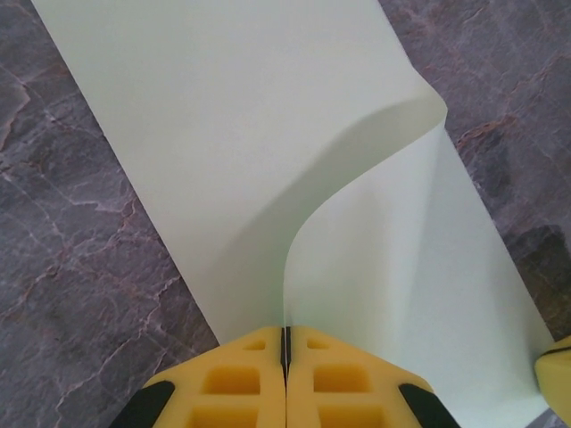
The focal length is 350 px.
Operator: Which is nearer to the camera, would you say: the spot at pixel (497, 161) or the spot at pixel (28, 411)?
Robot: spot at pixel (28, 411)
Operator: The spot at pixel (198, 364) vs the spot at pixel (136, 57), which is nearer the lens?
Robot: spot at pixel (198, 364)
Operator: Straight-line distance, the spot at pixel (198, 364) to the spot at pixel (28, 411) in inches? A rough figure will do. Digits only.
Robot: 2
Operator: Camera-to-spot at pixel (220, 331) range in inches? A rough figure will do. Digits only.
Robot: 4
Operator: What depth would a depth sensor at the camera report for the spot at pixel (513, 209) in inches? A rough figure will do. Digits only.
Robot: 5
